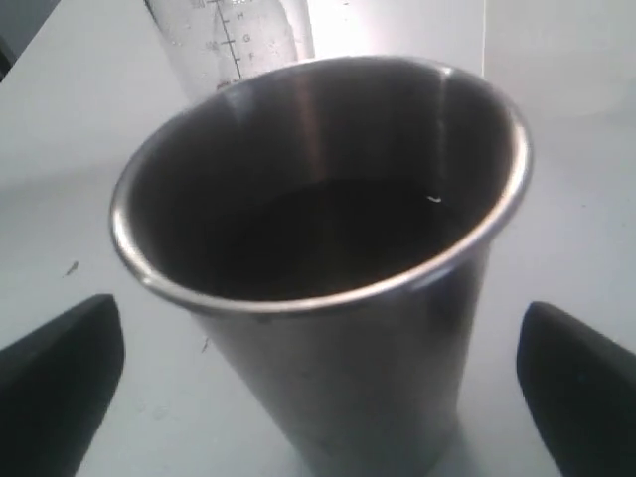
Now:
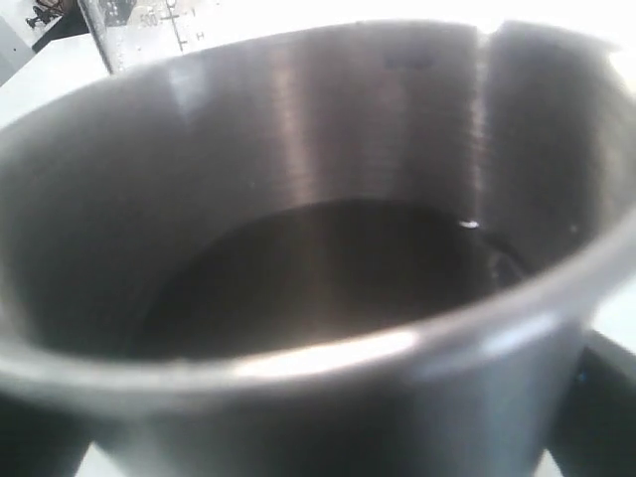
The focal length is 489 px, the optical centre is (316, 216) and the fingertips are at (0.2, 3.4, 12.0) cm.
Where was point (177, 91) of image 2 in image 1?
[233, 109]
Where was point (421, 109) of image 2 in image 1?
[402, 119]
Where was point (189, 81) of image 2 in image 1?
[244, 101]
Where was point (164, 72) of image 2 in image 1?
[228, 97]
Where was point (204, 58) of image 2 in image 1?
[253, 83]
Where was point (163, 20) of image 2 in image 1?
[209, 3]
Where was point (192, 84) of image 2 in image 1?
[246, 102]
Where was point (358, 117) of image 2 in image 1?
[361, 123]
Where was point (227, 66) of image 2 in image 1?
[269, 88]
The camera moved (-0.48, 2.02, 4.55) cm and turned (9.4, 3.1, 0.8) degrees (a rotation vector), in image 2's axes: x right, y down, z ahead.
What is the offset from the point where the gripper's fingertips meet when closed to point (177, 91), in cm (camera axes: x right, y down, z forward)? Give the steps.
In image 1: (233, 109)
Lens distortion: small
Corrected for the turn = (233, 109) rotated by (-9.4, -3.1, -0.8) degrees = (207, 192)
Disparity in y = 192 - 91 = 101 px
Pixels from centre = 192 - 216 = -24 px
Depth = (focal length * move down - pixels from centre * move ahead) / disparity = (489 * 2.02 - (-24) * 4.55) / 101 = (987.78 - (-109.2)) / 101 = 1096.98 / 101 = 10.9 cm
Right of the camera = (x - centre x) * depth / focal length = (177 - 316) * 10.9 / 489 = -3.1 cm
Down from the camera = (y - centre y) * depth / focal length = (91 - 216) * 10.9 / 489 = -2.8 cm
Offset = (right, down, depth) - fingertips = (-3.1, -2.8, 10.9) - (0.2, 3.4, 12.0) = (-3.3, -6.2, -1.1) cm
Is that point where the fingertips would close? no
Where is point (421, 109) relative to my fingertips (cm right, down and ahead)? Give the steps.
In image 1: (402, 119)
Lens distortion: small
Corrected for the turn = (402, 119) rotated by (-9.4, -3.1, -0.8) degrees = (373, 200)
Disparity in y = 200 - 109 = 91 px
Pixels from centre = 200 - 216 = -16 px
Depth = (focal length * move down - pixels from centre * move ahead) / disparity = (489 * 2.02 - (-16) * 4.55) / 91 = (987.78 - (-72.8)) / 91 = 1060.58 / 91 = 11.7 cm
Right of the camera = (x - centre x) * depth / focal length = (421 - 316) * 11.7 / 489 = 2.5 cm
Down from the camera = (y - centre y) * depth / focal length = (109 - 216) * 11.7 / 489 = -2.6 cm
Offset = (right, down, depth) - fingertips = (2.5, -2.6, 11.7) - (0.2, 3.4, 12.0) = (2.3, -6.0, -0.3) cm
Is that point where the fingertips would close? no
